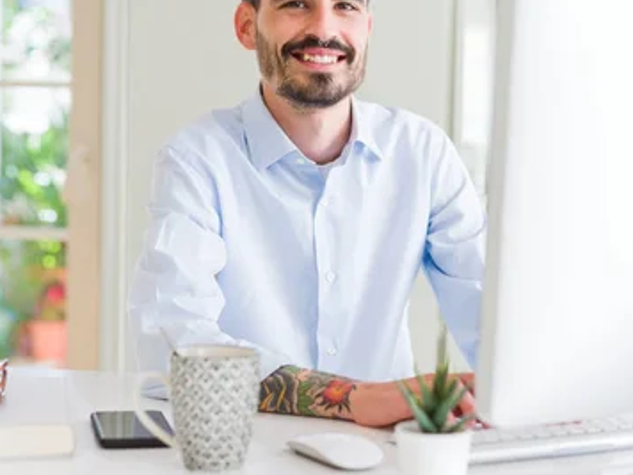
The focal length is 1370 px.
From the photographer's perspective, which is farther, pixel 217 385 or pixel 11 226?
pixel 11 226

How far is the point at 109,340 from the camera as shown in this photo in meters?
3.22

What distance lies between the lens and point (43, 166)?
343 cm

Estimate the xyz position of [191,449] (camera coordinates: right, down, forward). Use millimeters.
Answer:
(-116, 196, 1278)

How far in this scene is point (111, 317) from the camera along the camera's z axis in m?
3.21

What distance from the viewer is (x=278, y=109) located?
215 cm

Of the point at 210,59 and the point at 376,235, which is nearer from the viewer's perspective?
the point at 376,235

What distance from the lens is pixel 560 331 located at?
3.60 ft

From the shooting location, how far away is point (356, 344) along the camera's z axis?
214 cm

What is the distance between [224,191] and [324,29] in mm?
301

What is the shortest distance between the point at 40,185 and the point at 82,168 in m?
0.27

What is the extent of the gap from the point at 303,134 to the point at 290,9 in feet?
0.64

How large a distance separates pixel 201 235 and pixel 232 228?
18cm

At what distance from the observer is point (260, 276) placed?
2.05 meters

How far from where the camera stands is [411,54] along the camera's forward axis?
118 inches

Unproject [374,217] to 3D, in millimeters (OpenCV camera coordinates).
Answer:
(91, -31, 2152)

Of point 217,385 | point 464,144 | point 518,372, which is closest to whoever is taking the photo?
point 518,372

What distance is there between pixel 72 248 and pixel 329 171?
1.30 m

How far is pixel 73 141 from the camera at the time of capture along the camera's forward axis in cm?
322

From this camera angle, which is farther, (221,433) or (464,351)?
(464,351)

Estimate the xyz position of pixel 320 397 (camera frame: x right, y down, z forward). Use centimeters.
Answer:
(1, 18, 155)

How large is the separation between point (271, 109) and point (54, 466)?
3.19 feet

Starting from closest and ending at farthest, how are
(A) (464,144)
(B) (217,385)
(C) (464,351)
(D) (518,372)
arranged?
1. (D) (518,372)
2. (B) (217,385)
3. (C) (464,351)
4. (A) (464,144)
